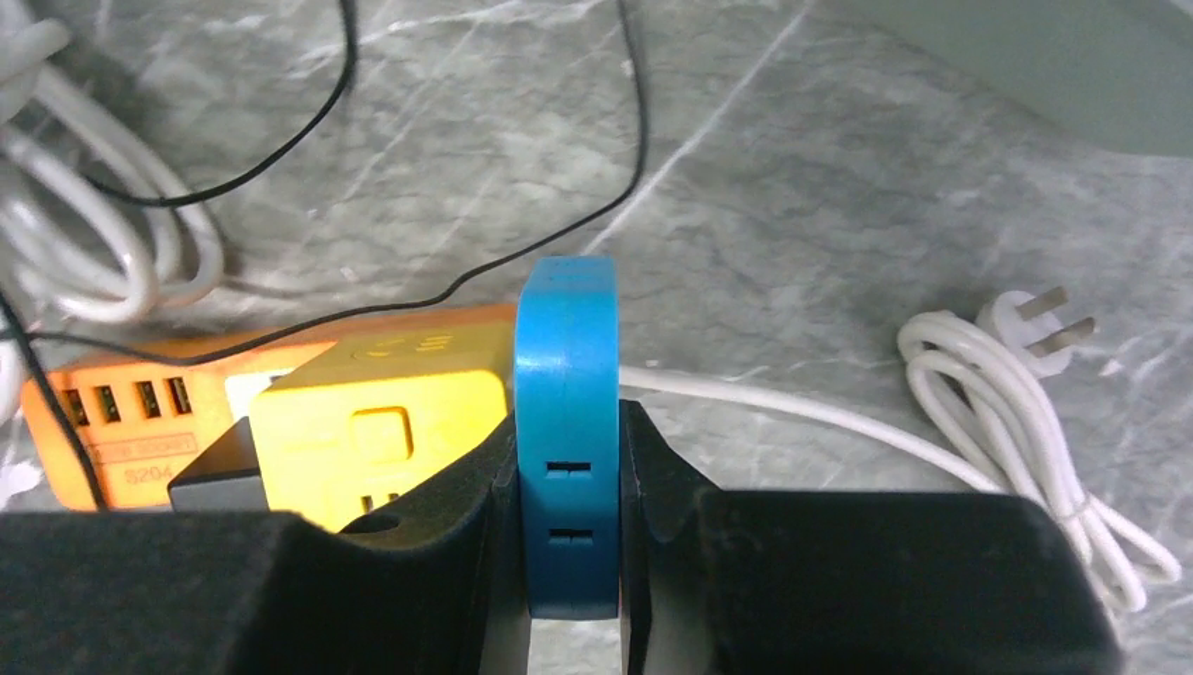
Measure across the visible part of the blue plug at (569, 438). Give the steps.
Physical size ≈ 1.7 cm
Edge pixels: (517, 438), (618, 438)
Size in pixels = 618 − 517 = 101 px
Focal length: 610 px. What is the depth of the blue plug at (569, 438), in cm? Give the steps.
Distance from the camera = focal length × physical size ÷ size in pixels = 610 × 1.7 ÷ 101 = 10.3 cm
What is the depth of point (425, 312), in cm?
22.0
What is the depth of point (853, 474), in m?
0.262
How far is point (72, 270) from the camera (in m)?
0.208
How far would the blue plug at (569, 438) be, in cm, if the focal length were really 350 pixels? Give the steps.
Distance from the camera = focal length × physical size ÷ size in pixels = 350 × 1.7 ÷ 101 = 5.9 cm
